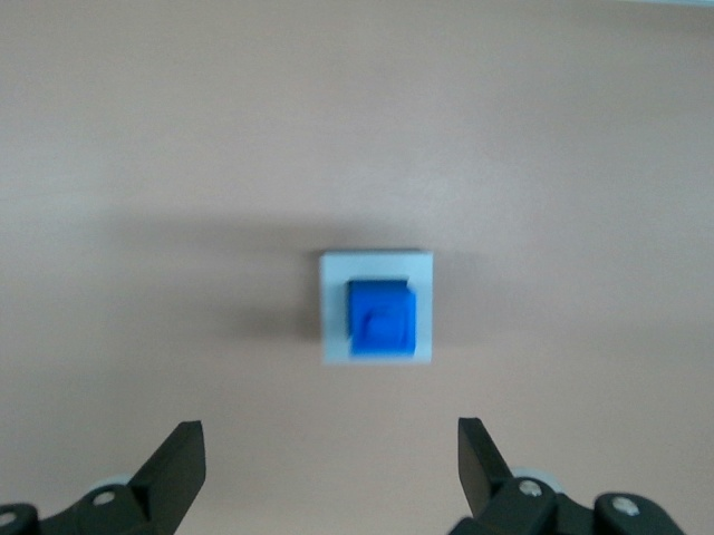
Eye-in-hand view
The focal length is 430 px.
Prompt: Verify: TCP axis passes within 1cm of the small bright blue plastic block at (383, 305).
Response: No

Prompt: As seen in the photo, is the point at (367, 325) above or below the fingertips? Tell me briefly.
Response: The point at (367, 325) appears above the fingertips in the photo.

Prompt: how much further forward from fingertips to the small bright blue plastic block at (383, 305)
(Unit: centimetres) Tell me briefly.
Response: Approximately 18.0cm.

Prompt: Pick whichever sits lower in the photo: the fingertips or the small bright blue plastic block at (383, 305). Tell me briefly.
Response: In the photo, the fingertips appear lower than the small bright blue plastic block at (383, 305).

